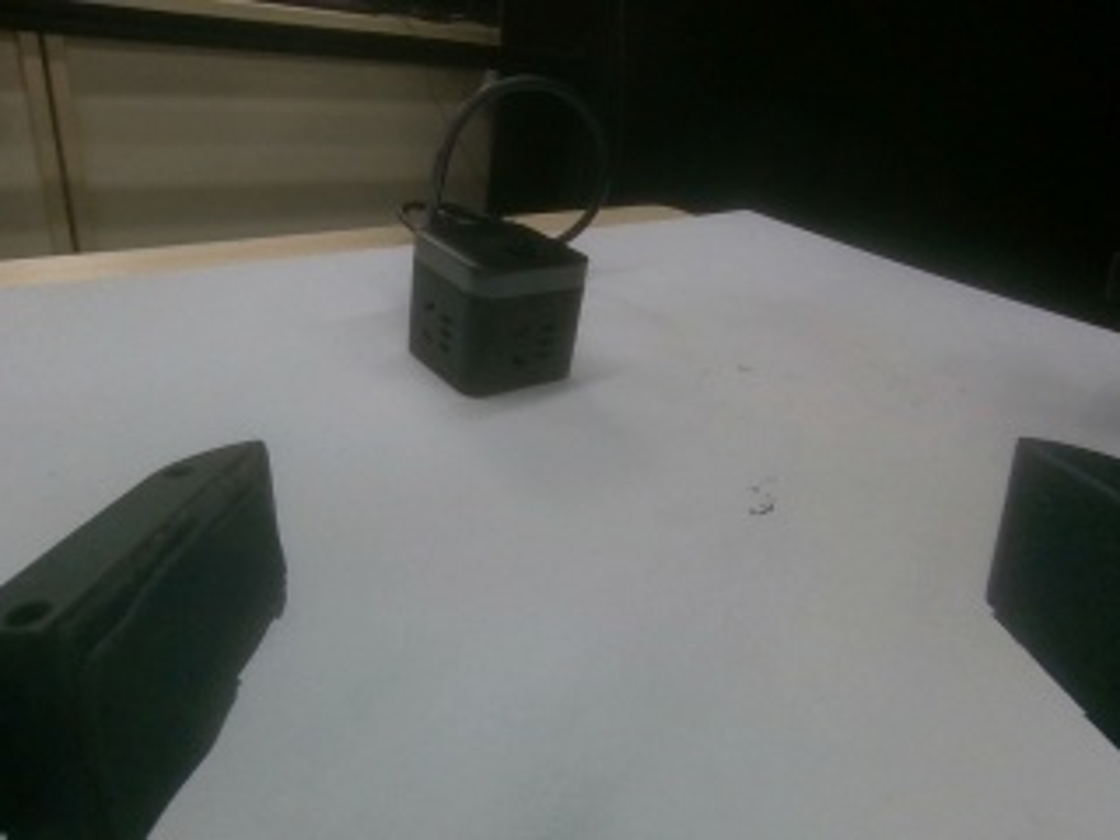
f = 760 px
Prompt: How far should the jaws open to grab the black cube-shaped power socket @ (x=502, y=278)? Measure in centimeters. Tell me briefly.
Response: I'd estimate 7.3 centimeters.

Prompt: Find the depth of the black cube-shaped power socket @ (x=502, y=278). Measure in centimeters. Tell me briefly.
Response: Somewhere near 30.1 centimeters.

